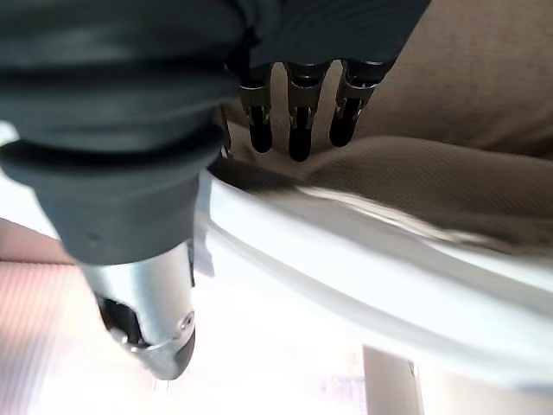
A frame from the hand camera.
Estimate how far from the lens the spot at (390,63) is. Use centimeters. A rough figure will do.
14 centimeters
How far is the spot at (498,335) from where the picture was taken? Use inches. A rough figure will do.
6 inches
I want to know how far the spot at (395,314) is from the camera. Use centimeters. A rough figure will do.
13 centimeters
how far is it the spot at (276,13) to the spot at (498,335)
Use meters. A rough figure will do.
0.19 meters
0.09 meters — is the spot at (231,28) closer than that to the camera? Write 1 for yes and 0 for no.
1
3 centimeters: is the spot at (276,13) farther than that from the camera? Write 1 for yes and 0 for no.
1
